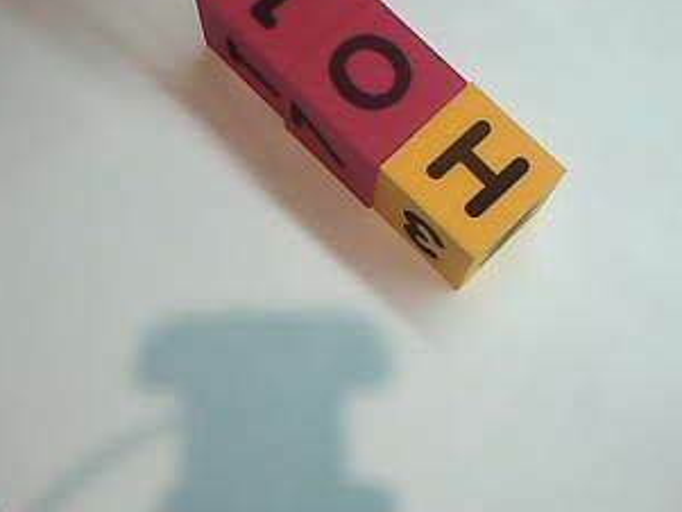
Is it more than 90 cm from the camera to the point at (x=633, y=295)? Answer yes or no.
no

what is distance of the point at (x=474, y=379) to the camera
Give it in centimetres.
I'd say 40.6 cm.

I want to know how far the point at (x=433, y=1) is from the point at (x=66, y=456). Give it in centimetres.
That's roughly 24.2 cm.

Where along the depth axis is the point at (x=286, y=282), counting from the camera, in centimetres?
41.4 cm or so.

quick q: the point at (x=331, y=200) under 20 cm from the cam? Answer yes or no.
no

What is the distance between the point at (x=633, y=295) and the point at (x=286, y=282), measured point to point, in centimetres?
Estimated: 14.1 cm.

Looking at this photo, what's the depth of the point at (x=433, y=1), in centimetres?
Looks like 44.8 cm.

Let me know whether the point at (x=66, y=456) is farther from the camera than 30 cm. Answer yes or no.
yes

